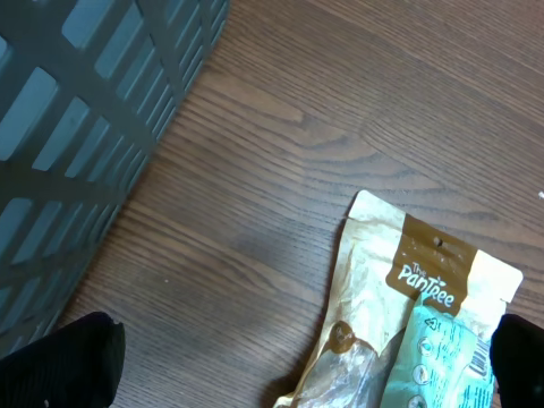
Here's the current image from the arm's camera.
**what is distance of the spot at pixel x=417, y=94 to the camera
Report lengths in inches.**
Maybe 12.0 inches.

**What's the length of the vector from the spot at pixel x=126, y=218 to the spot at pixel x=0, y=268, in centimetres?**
~13.4 centimetres

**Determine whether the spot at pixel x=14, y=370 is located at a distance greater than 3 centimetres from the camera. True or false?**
True.

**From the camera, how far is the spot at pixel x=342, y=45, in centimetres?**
That's 30.5 centimetres.

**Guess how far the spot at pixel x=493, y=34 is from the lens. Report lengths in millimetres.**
I'd estimate 312 millimetres.

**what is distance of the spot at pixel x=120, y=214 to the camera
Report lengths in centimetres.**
28.6 centimetres.

